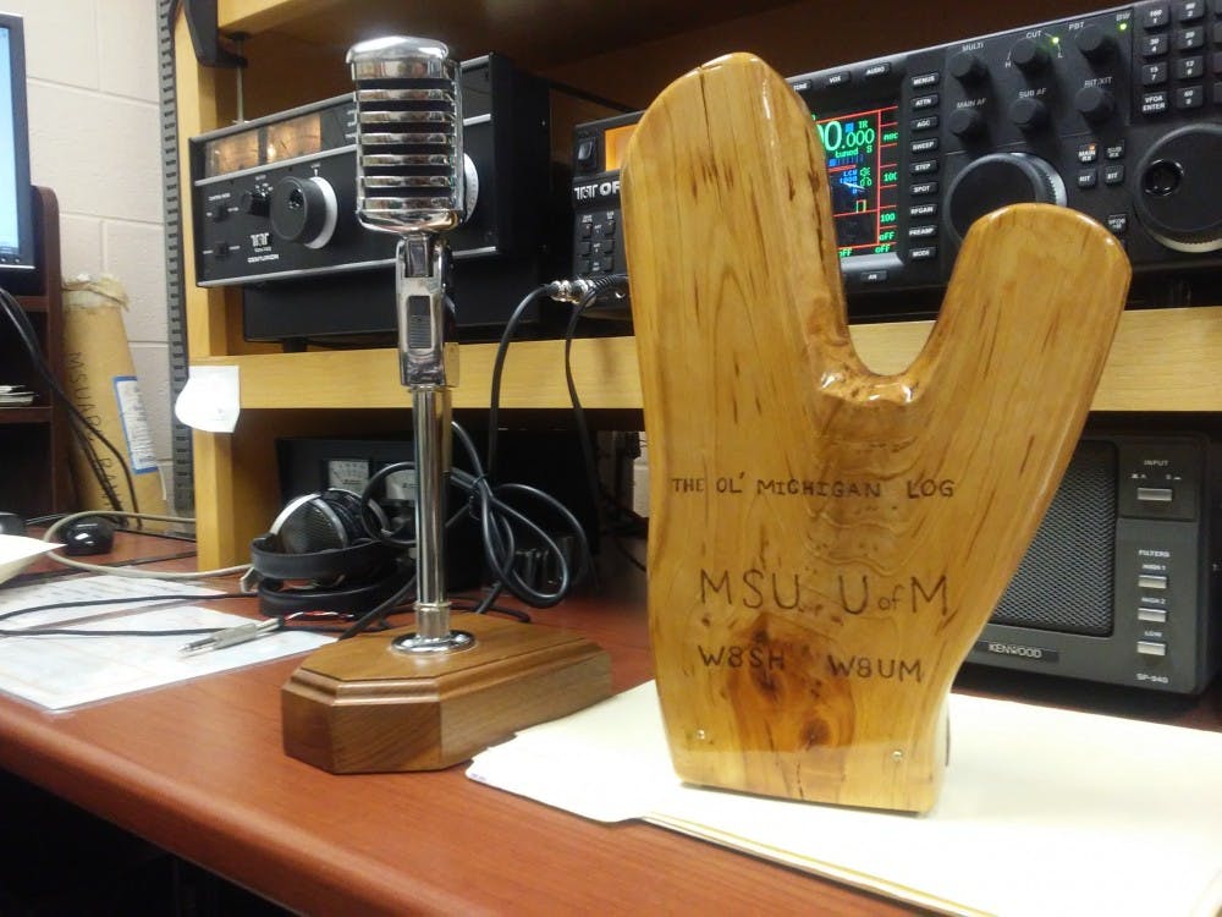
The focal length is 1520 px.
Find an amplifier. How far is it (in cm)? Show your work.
Pixel: (351, 264)
Edge pixels: (197, 239), (563, 187)
Size in pixels = √((563 - 197)² + (239 - 187)²) = 370 px
Physical size ≈ 27.8 cm
Depth = focal length × physical size / size in pixels = 1520 × 27.8 / 370 = 114.2 cm
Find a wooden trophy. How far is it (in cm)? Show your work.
Pixel: (835, 446)
Edge pixels: (761, 61), (847, 801)
Size in pixels = √((847 - 761)² + (801 - 61)²) = 745 px
Physical size ≈ 35.8 cm
Depth = focal length × physical size / size in pixels = 1520 × 35.8 / 745 = 73.0 cm
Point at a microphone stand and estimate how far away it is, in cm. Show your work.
Pixel: (428, 660)
Edge pixels: (409, 43), (434, 764)
Size in pixels = √((434 - 409)² + (764 - 43)²) = 721 px
Physical size ≈ 39.3 cm
Depth = focal length × physical size / size in pixels = 1520 × 39.3 / 721 = 82.9 cm
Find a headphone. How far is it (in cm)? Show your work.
Pixel: (325, 558)
Edge pixels: (251, 561), (401, 553)
Size in pixels = √((401 - 251)² + (561 - 553)²) = 150 px
Physical size ≈ 11.2 cm
Depth = focal length × physical size / size in pixels = 1520 × 11.2 / 150 = 113.5 cm
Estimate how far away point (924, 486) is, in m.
0.717
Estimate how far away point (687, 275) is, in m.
0.748
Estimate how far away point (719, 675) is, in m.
0.755
